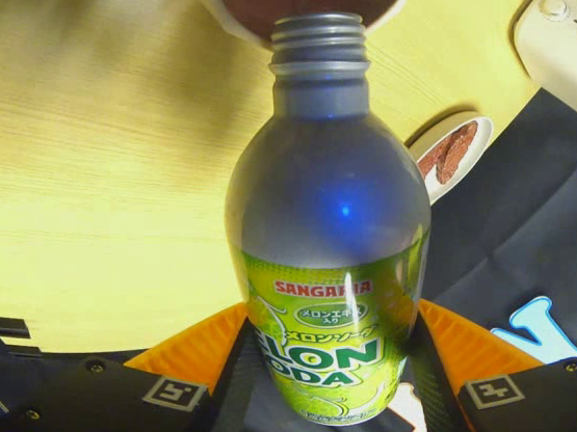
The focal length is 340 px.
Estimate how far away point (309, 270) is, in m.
0.08
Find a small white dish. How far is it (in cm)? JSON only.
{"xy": [457, 119], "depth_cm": 43.7}
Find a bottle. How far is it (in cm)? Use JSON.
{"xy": [329, 215], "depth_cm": 8.2}
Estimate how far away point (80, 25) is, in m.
0.17
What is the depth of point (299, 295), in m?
0.09
